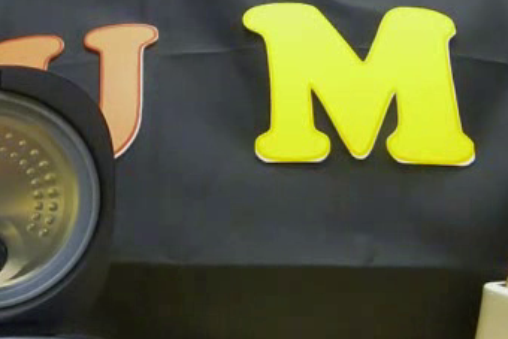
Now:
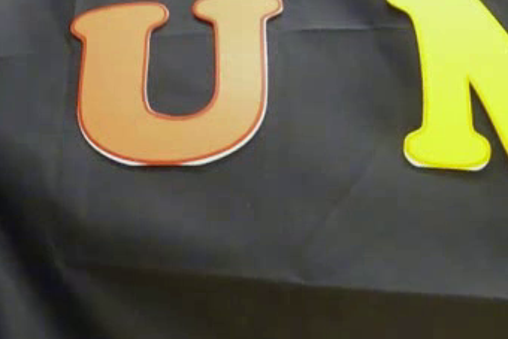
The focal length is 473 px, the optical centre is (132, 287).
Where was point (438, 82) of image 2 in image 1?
[284, 92]
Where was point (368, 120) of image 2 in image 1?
[226, 126]
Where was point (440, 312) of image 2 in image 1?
[295, 282]
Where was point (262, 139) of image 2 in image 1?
[137, 148]
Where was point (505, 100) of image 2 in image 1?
[344, 102]
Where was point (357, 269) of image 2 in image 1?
[219, 250]
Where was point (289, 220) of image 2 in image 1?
[159, 213]
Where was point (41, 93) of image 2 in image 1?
out of view
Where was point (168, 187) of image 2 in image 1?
hidden
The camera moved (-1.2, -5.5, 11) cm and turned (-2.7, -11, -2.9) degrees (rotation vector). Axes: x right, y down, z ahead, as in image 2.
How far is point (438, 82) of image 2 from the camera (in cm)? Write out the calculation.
In image 1: (284, 92)
Lens distortion: too large to triangulate
Depth ≈ 40.8 cm
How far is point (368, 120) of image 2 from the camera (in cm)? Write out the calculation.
In image 1: (226, 126)
Lens distortion: too large to triangulate
Depth ≈ 46.2 cm
